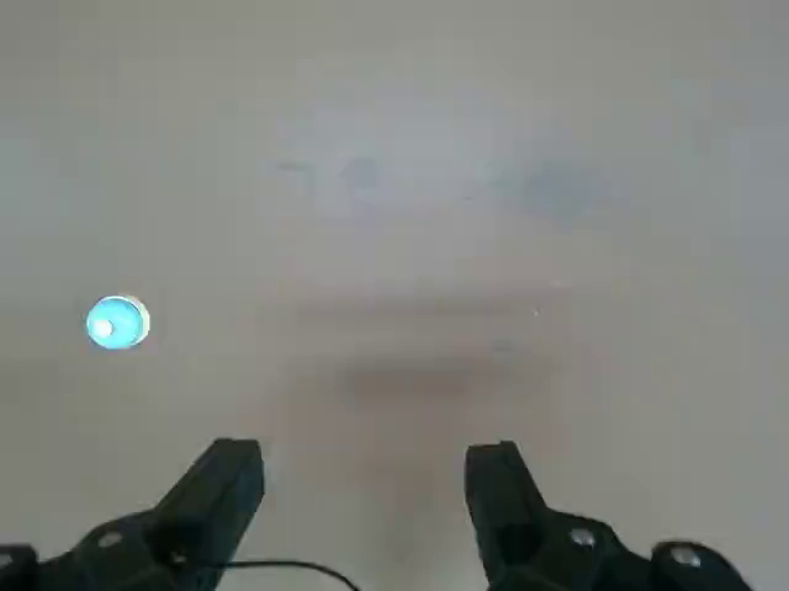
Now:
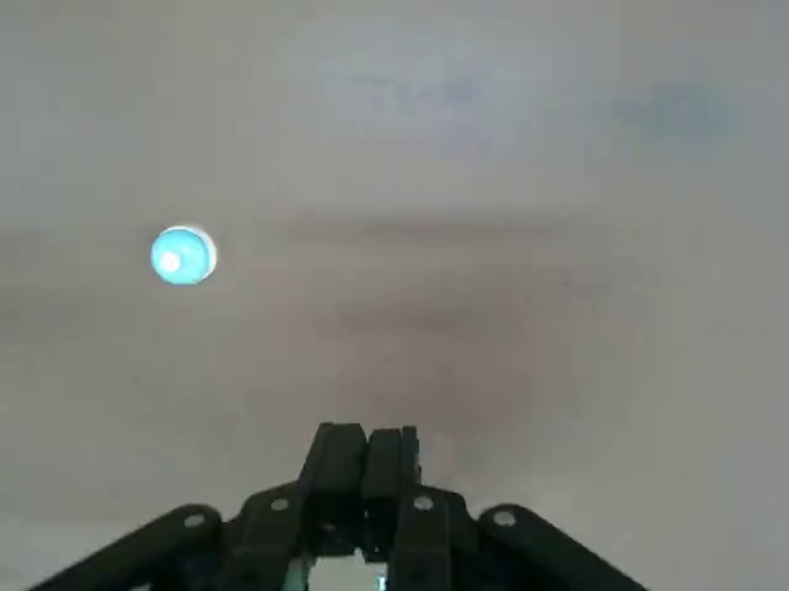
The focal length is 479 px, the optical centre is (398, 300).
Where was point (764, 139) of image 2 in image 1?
[625, 213]
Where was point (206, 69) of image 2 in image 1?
[144, 162]
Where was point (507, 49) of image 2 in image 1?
[400, 143]
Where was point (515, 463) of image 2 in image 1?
[439, 519]
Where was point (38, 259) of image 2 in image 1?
out of view
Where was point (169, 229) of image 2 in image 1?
[106, 299]
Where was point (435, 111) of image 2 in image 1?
[342, 194]
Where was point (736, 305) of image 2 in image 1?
[625, 358]
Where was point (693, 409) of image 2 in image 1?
[601, 459]
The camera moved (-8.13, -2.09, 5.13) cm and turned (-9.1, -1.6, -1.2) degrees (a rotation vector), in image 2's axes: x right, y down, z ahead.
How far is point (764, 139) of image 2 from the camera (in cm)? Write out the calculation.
Match in image 1: (625, 213)
Lens distortion: small
With the camera's turn undone = (625, 213) rotated by (9.1, 1.6, 1.2) degrees = (654, 135)
Parallax in x = 654 - 764 = -110 px
Pixels from centre = 654 - 398 = 256 px
Depth = (focal length * move right - pixels from centre * move ahead) / parallax = (479 * (-8.13) - 256 * 5.13) / (-110) = (-3894.27 - 1313.28) / (-110) = -5207.55 / (-110) = 47.3 cm
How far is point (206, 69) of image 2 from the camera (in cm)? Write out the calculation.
Match in image 1: (144, 162)
Lens distortion: small
With the camera's turn undone = (144, 162) rotated by (9.1, 1.6, 1.2) degrees = (150, 72)
Parallax in x = 150 - 206 = -56 px
Pixels from centre = 150 - 398 = -248 px
Depth = (focal length * move right - pixels from centre * move ahead) / parallax = (479 * (-8.13) - (-248) * 5.13) / (-56) = (-3894.27 - (-1272.24)) / (-56) = -2622.03 / (-56) = 46.8 cm
